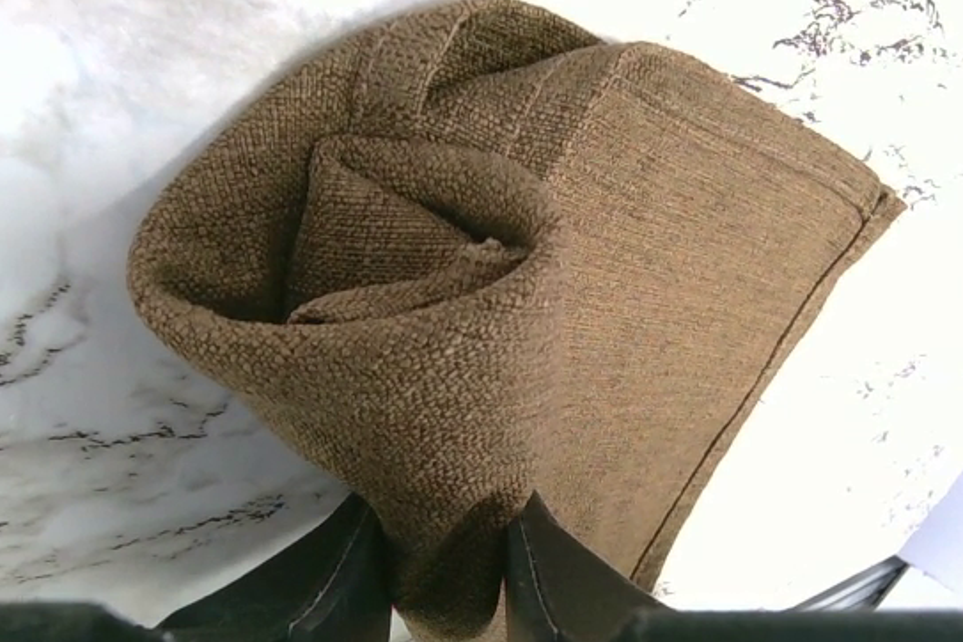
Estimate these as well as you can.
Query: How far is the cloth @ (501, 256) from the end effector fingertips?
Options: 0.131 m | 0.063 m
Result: 0.063 m
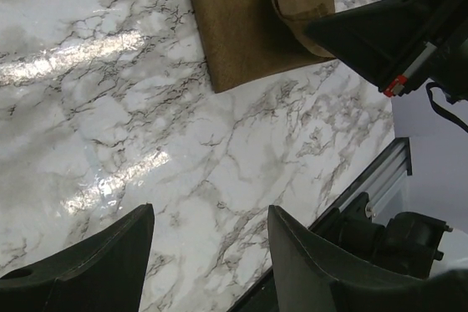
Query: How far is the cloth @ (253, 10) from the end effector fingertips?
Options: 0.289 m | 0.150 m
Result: 0.289 m
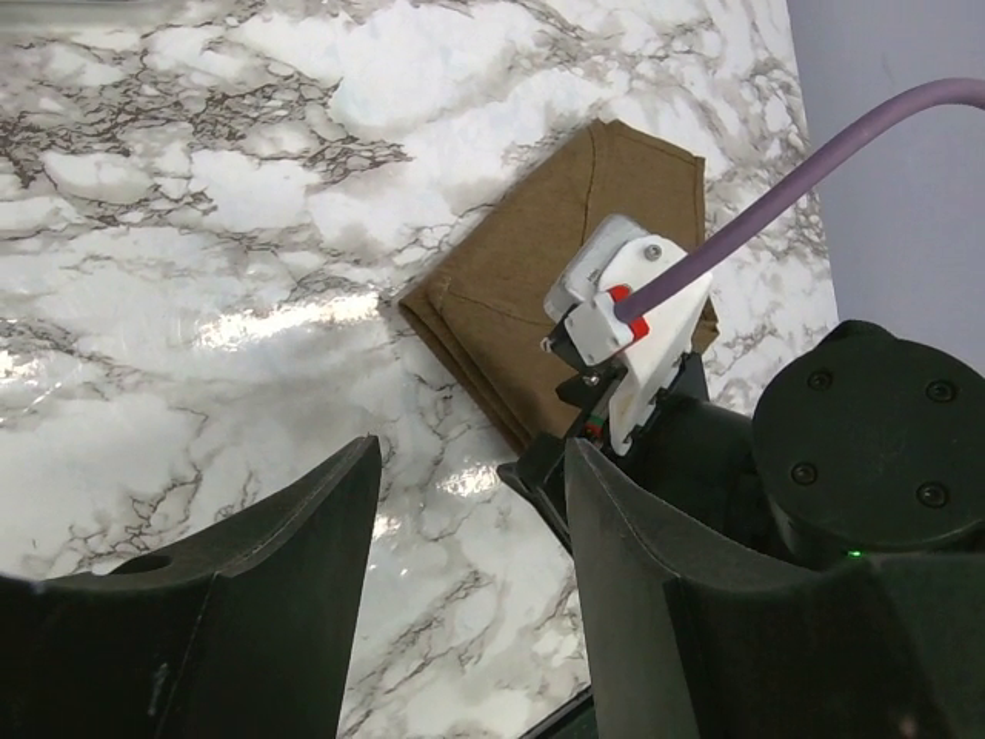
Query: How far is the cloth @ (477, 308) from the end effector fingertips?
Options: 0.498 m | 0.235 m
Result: 0.235 m
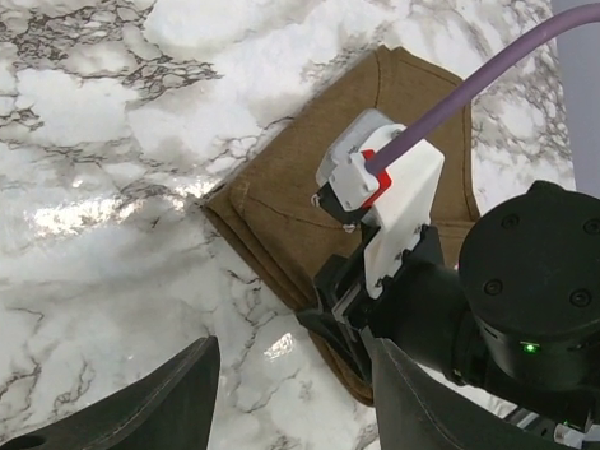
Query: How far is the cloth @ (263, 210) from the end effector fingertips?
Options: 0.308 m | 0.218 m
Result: 0.218 m
